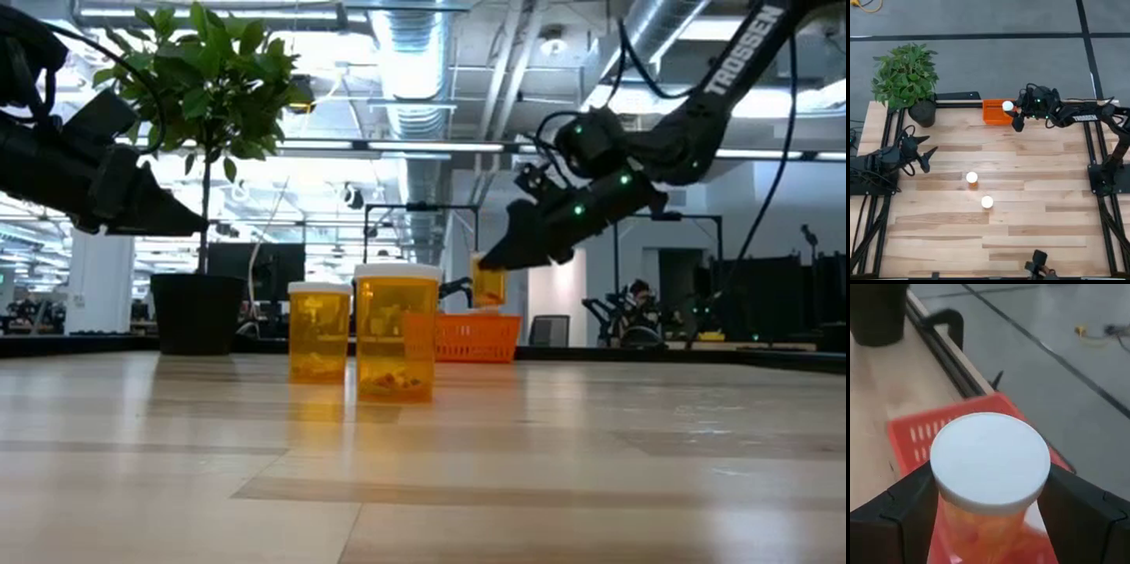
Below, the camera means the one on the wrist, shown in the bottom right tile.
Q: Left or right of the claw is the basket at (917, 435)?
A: Left, I think.
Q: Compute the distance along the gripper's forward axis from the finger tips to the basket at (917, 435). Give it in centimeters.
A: 11.2 cm ahead.
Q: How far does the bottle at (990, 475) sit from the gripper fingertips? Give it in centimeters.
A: The gap is 2.0 cm.
